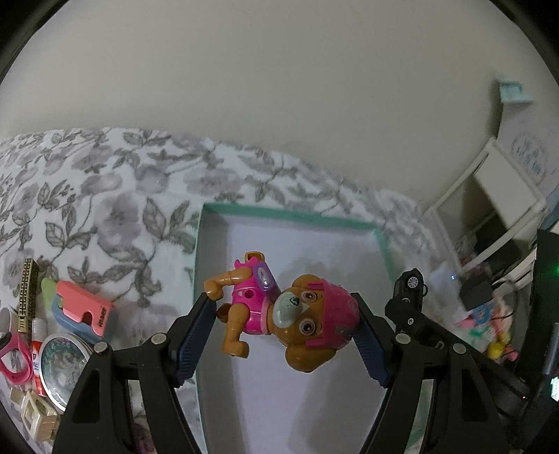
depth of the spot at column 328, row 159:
383 mm
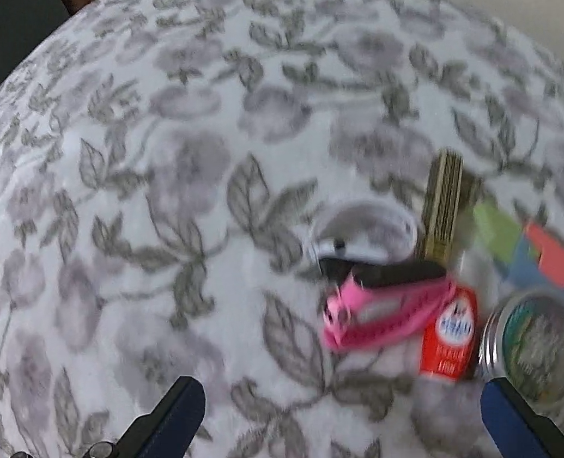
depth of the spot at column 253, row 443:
153 mm
